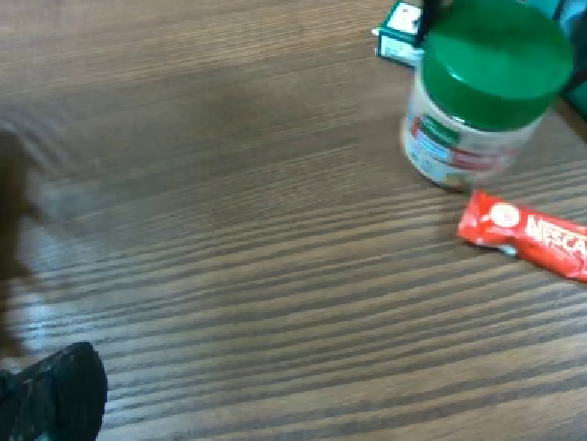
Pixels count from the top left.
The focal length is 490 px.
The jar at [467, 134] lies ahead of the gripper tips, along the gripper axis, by 14.7 cm.
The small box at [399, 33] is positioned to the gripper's right.
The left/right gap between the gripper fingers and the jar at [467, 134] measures 5.1 cm right.
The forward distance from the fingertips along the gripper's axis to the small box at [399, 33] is 24.9 cm.
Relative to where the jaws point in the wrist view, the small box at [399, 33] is 2.8 cm up.
